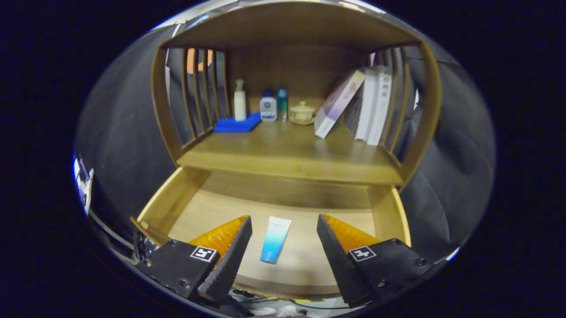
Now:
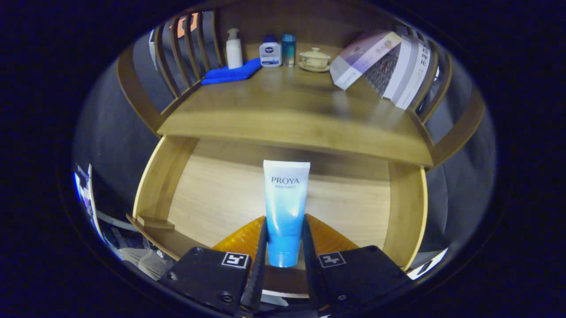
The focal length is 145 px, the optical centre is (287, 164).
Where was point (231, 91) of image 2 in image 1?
[238, 140]
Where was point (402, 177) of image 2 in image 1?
[379, 202]
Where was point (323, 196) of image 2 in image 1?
[309, 223]
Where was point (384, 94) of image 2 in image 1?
[357, 136]
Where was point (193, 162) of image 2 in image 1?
[200, 194]
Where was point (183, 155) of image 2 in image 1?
[193, 187]
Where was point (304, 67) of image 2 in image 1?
[294, 121]
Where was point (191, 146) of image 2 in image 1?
[201, 181]
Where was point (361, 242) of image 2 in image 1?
hidden
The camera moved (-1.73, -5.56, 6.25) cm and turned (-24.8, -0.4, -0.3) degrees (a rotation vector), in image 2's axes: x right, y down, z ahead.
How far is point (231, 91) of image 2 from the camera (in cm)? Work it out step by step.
Match in image 1: (238, 140)
Lens distortion: too large to triangulate
Depth by eye ~ 25.0 cm
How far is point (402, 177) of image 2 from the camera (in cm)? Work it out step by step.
Match in image 1: (379, 202)
Lens distortion: too large to triangulate
Depth by eye ~ 23.0 cm
